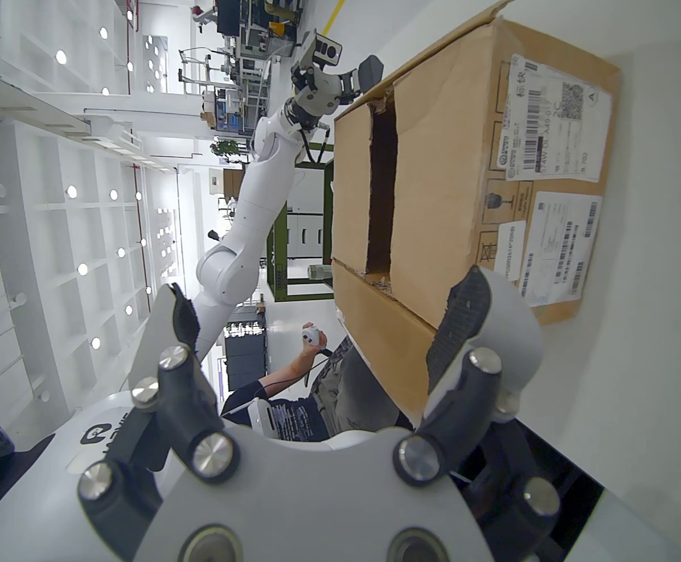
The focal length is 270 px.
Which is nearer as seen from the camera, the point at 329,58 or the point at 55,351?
the point at 329,58

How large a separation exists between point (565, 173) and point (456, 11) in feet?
1.18

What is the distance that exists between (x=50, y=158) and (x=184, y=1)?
4265 millimetres

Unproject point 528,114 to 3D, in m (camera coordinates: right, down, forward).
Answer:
(0.137, -0.121, 0.190)

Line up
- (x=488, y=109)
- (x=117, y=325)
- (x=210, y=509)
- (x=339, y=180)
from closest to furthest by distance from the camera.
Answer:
(x=210, y=509), (x=488, y=109), (x=339, y=180), (x=117, y=325)

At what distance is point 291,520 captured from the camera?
5.0 centimetres

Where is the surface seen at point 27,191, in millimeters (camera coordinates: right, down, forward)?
(-5003, -1423, 3665)

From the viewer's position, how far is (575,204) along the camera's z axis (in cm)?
23.2

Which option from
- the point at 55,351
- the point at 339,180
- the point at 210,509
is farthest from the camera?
the point at 55,351

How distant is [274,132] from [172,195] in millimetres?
7630

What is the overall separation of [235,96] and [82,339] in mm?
5553

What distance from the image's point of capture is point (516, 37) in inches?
6.65

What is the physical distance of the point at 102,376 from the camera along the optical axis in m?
5.04

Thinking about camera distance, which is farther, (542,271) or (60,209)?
(60,209)

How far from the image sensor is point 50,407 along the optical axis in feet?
13.05

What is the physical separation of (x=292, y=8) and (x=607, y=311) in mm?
4628

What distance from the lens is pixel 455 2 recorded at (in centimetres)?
37.3

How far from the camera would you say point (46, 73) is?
3567mm

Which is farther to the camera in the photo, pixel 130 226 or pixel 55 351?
pixel 130 226

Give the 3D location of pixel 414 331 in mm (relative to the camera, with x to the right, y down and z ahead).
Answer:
(75, 53, 292)

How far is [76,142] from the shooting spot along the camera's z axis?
458.4 centimetres

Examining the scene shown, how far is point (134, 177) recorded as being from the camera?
6.38 m

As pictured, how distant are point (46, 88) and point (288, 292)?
6.06 meters
